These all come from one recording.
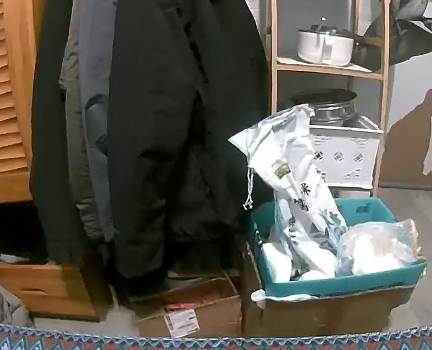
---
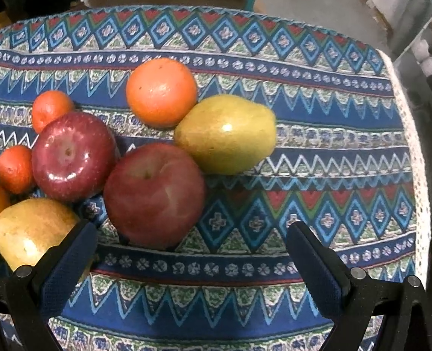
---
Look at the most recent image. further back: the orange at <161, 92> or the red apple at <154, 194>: the orange
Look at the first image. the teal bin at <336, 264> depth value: 0.65 m
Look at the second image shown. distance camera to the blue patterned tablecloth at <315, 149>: 0.22 m
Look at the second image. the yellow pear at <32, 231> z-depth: 0.11 m
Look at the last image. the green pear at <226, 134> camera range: 0.16 m
